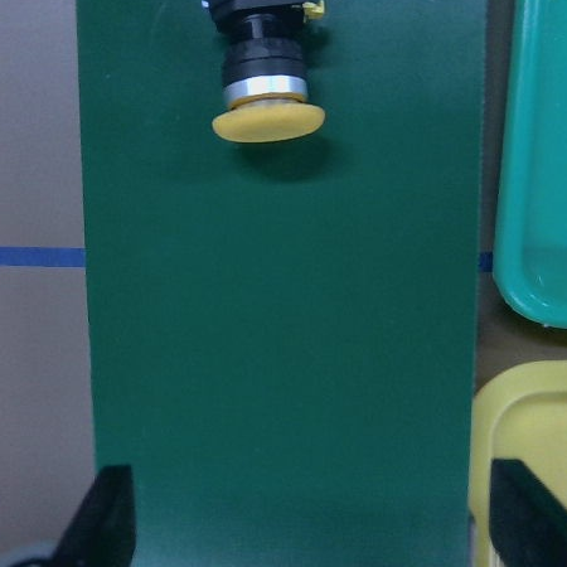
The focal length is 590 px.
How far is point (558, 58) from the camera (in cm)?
26.9
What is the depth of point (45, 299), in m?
0.30
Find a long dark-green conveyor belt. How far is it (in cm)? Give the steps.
Location: (282, 286)
Endpoints: (88, 264), (475, 264)
Apparent span = 475 - 88 = 387 px
True span: about 14.6 cm
Distance = focal length * true span / apparent span = 590 * 14.6 / 387 = 22.3 cm
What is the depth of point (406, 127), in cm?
21.3
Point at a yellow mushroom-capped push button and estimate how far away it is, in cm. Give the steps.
Location: (260, 120)
Endpoints: (213, 120), (323, 120)
Apparent span = 323 - 213 = 110 px
True span: about 3.6 cm
Distance = focal length * true span / apparent span = 590 * 3.6 / 110 = 19.3 cm
